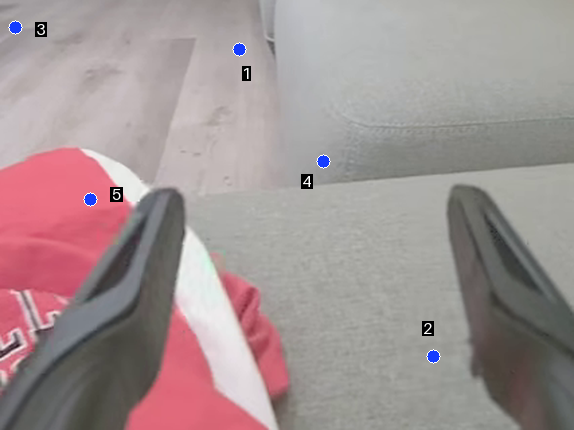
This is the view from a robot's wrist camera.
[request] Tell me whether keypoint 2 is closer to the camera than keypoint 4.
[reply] yes
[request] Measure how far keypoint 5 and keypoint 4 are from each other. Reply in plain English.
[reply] 16.7 inches
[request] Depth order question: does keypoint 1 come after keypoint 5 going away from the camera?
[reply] yes
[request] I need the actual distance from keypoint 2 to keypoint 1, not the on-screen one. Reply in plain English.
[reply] Close to 76.6 inches.
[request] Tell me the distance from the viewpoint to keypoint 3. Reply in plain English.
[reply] About 98.9 inches from the camera.
